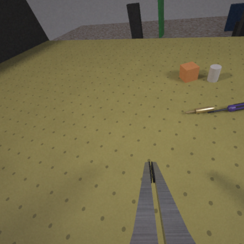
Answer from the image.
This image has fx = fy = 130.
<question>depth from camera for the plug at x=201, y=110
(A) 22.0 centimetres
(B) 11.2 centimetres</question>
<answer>A</answer>
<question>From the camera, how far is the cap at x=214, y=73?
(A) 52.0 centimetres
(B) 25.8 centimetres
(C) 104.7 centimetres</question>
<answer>B</answer>
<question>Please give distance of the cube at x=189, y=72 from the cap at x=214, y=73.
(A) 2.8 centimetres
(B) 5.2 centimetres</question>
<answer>B</answer>
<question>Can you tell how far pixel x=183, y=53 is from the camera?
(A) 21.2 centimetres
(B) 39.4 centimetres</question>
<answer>B</answer>
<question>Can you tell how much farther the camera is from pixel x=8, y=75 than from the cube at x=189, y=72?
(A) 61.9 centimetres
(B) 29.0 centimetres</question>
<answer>B</answer>
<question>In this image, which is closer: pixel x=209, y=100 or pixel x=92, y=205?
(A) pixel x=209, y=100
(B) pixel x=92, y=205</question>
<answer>B</answer>
